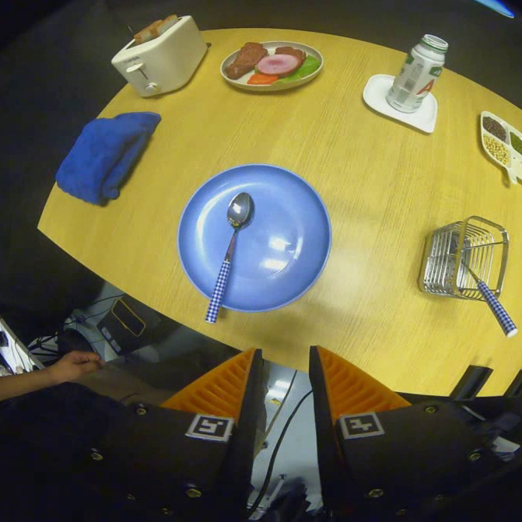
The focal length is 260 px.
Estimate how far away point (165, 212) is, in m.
0.37
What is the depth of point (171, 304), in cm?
35.1
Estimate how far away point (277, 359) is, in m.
0.33
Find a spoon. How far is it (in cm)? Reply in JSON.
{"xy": [239, 208], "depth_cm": 33.9}
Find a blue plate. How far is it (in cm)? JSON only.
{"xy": [285, 240], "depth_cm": 34.5}
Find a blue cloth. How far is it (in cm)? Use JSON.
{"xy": [112, 139], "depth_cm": 31.0}
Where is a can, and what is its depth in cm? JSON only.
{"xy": [412, 85], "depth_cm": 28.0}
